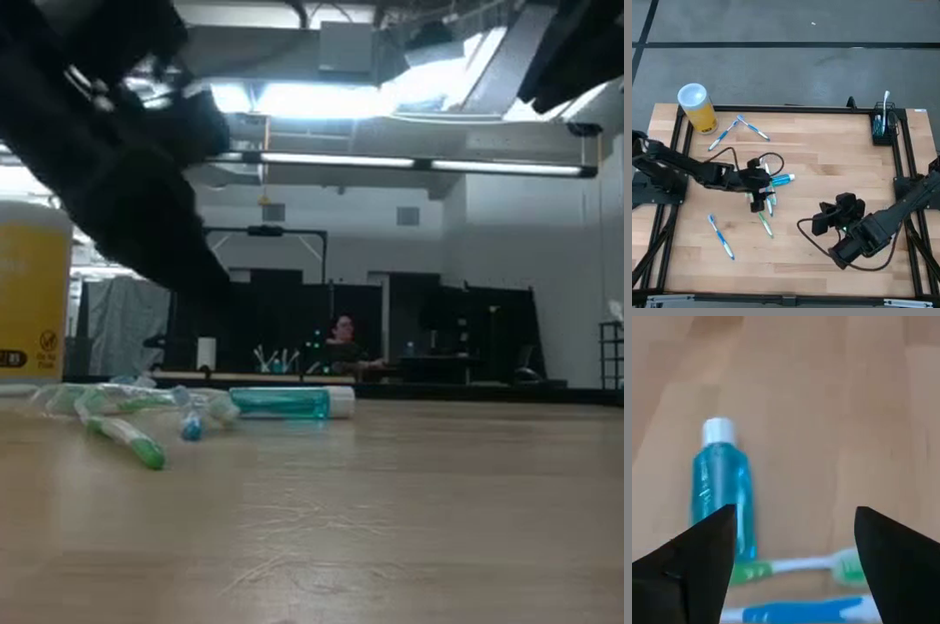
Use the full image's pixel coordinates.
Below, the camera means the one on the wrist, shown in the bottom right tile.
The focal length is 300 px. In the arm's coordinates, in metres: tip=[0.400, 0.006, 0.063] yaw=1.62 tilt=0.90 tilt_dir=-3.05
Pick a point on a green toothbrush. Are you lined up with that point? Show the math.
Green toothbrush: pixel (788, 568)
Where the gripper would land if lowered straight down: (792, 564)
Offset right in the picture ~ -0.003 m
Offset up in the picture ~ -0.002 m
Picture right, in the arm's axes = (cos(yaw), sin(yaw)) = (cos(1.62), sin(1.62)) = (-0.049, 0.999)
Picture up, in the arm's axes = (-sin(yaw), cos(yaw)) = (-0.999, -0.049)
Move = offset right * picture right + offset up * picture up = -0.003 * (-0.049, 0.999) + (-0.002) * (-0.999, -0.049) = (0.002, -0.003) m
New position = tip + move = (0.400, 0.006) + (0.002, -0.003) = (0.402, 0.003) m
Length of the move = sqrt(0.002**2 + (-0.003)**2) = 0.004 m
Lined up (within 0.02 m)? 0.004 < 0.02, so yes
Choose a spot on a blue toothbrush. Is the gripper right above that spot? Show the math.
Blue toothbrush: pixel (802, 610)
Where the gripper would land if lowered straight down: (792, 564)
Offset right in the picture ~ 0.004 m
Offset up in the picture ~ -0.023 m
Picture right, in the arm's axes = (cos(yaw), sin(yaw)) = (cos(1.62), sin(1.62)) = (-0.049, 0.999)
Picture up, in the arm's axes = (-sin(yaw), cos(yaw)) = (-0.999, -0.049)
Move = offset right * picture right + offset up * picture up = 0.004 * (-0.049, 0.999) + (-0.023) * (-0.999, -0.049) = (0.023, 0.005) m
New position = tip + move = (0.400, 0.006) + (0.023, 0.005) = (0.423, 0.011) m
Length of the move = sqrt(0.023**2 + 0.005**2) = 0.024 m
Lined up (within 0.02 m)? 0.024 >= 0.02, so no
